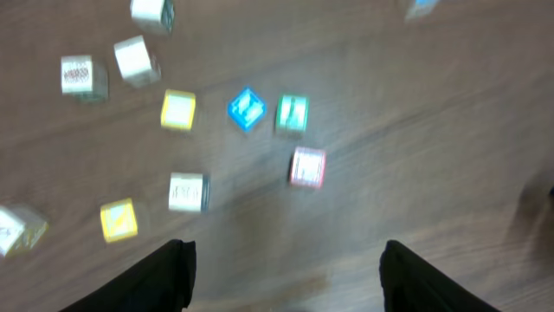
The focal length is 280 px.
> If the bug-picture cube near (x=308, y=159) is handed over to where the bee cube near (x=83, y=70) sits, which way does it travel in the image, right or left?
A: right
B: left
B
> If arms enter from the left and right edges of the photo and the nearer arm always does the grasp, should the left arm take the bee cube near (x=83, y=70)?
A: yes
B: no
A
